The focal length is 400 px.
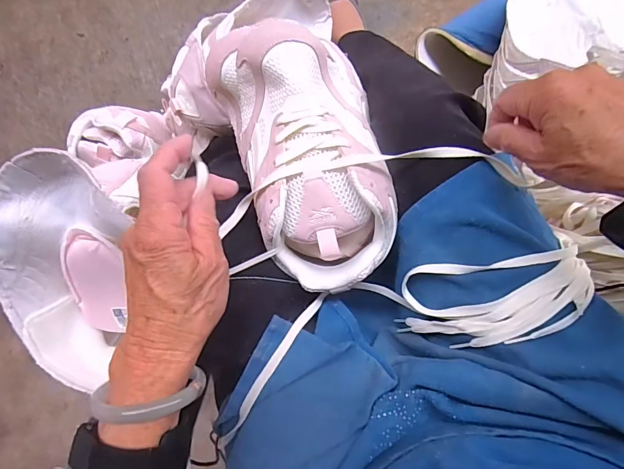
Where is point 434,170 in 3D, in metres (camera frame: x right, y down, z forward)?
(0.104, -0.054, 0.336)

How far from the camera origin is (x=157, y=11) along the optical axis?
79.4cm

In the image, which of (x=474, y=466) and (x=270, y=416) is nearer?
(x=474, y=466)

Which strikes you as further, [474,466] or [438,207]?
[438,207]

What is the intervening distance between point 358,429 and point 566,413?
158mm

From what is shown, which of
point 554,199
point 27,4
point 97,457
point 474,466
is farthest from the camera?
point 27,4

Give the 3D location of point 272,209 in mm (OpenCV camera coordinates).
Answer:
(-33, -21, 331)

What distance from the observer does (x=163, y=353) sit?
0.234m

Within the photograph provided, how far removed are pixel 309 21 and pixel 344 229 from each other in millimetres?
424

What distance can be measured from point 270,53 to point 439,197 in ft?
0.604

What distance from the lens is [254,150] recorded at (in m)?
0.365

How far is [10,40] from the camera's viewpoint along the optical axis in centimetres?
82.5

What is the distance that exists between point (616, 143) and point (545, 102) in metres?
0.048

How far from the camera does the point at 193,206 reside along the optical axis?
0.270 metres

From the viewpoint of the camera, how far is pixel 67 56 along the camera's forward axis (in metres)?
0.796

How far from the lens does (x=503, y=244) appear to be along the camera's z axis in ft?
1.065

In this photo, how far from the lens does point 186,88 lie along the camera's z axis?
50.0 cm

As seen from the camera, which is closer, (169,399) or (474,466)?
(169,399)

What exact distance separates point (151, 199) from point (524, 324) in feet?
0.959

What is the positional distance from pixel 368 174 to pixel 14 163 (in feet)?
0.893

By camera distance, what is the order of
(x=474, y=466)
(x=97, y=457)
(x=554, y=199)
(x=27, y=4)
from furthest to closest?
(x=27, y=4), (x=554, y=199), (x=474, y=466), (x=97, y=457)

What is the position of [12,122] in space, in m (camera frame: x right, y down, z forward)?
(-0.607, -0.227, 0.805)

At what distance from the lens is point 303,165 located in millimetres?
331
